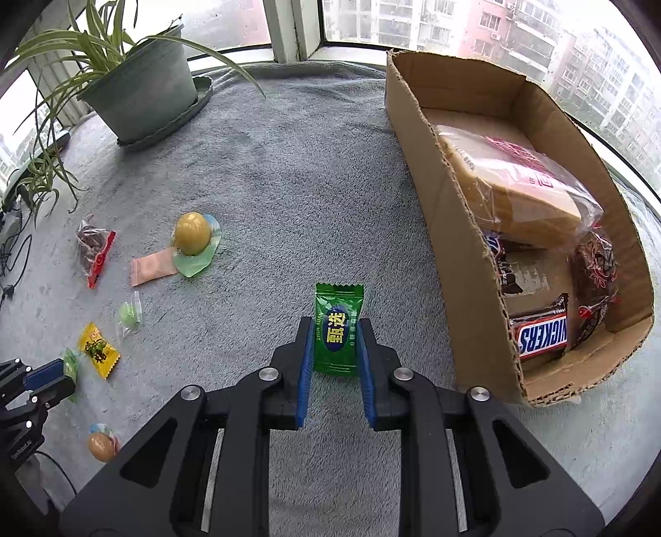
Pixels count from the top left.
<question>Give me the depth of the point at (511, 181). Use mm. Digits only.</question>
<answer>101</answer>
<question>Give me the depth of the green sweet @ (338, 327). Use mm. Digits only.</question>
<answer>122</answer>
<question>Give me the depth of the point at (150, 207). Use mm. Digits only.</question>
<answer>182</answer>
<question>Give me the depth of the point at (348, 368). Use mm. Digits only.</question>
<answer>118</answer>
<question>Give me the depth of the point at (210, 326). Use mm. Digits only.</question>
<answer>139</answer>
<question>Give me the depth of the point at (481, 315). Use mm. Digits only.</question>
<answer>87</answer>
